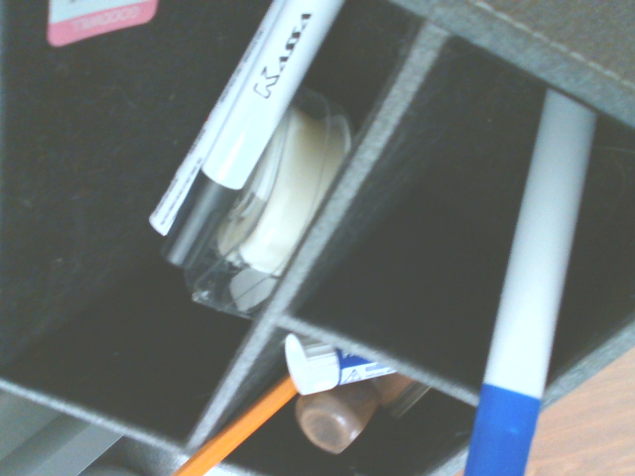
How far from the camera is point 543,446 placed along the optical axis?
28.2cm

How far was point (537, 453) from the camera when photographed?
286 mm

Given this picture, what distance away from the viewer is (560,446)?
10.95 inches

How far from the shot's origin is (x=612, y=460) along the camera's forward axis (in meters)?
0.270

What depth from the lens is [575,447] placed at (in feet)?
0.901

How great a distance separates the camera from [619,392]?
0.253 m

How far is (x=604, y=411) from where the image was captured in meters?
0.260
